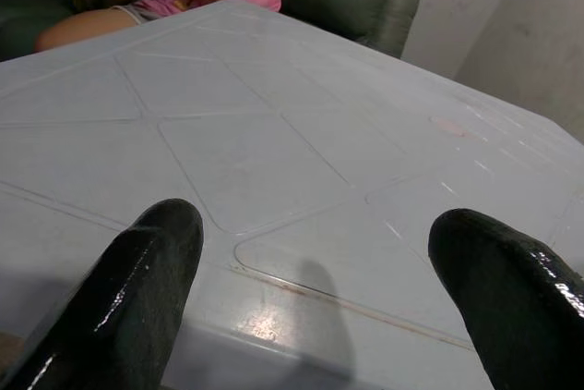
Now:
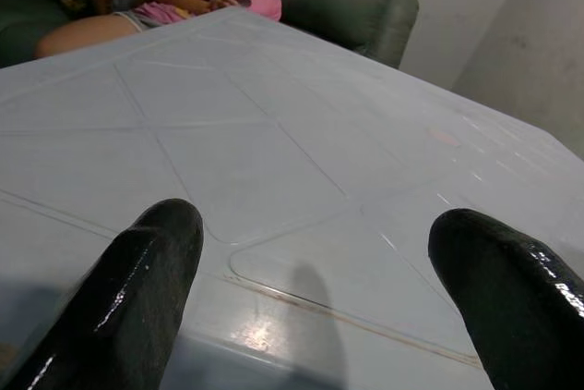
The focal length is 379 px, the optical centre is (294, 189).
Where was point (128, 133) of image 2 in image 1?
[130, 125]
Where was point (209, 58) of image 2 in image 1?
[210, 49]
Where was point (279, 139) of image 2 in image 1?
[281, 129]
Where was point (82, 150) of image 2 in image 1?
[84, 142]
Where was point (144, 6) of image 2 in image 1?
out of view
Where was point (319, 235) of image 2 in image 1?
[324, 224]
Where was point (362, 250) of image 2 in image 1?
[367, 240]
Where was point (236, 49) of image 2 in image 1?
[237, 40]
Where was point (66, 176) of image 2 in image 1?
[69, 168]
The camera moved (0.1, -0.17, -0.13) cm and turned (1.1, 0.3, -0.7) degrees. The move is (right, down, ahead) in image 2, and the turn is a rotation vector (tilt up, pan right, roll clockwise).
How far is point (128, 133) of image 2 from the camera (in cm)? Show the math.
Match in image 1: (130, 125)
Lens distortion: small
With the camera's turn undone = (130, 125) rotated by (-1.1, -0.3, 0.7) degrees = (129, 130)
Parallax in y = 130 - 133 = -3 px, too small to triangulate
Depth ≈ 22.9 cm
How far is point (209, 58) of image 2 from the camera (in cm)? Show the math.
Match in image 1: (210, 49)
Lens distortion: small
With the camera's turn undone = (210, 49) rotated by (-1.1, -0.3, 0.7) degrees = (210, 56)
Parallax in y = 56 - 58 = -2 px, too small to triangulate
Depth ≈ 41.4 cm
